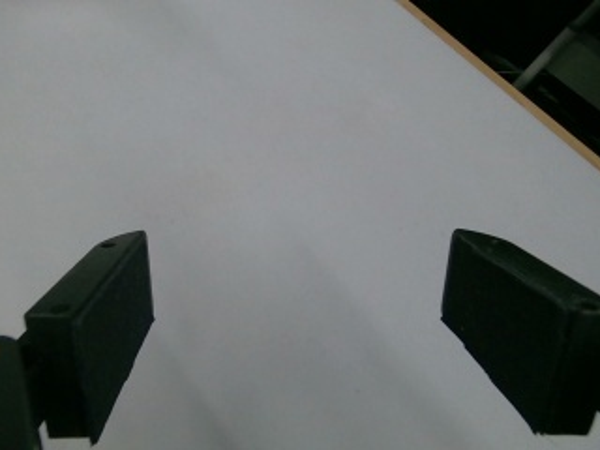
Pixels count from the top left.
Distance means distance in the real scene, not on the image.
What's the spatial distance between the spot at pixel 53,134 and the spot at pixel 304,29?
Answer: ~0.218 metres
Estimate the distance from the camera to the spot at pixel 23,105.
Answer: ~0.199 metres
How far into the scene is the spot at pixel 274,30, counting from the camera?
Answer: ~0.316 metres
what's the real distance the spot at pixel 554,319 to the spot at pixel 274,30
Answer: ~0.303 metres
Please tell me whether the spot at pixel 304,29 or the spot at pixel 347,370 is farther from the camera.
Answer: the spot at pixel 304,29
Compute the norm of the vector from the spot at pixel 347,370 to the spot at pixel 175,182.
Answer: ~0.125 metres
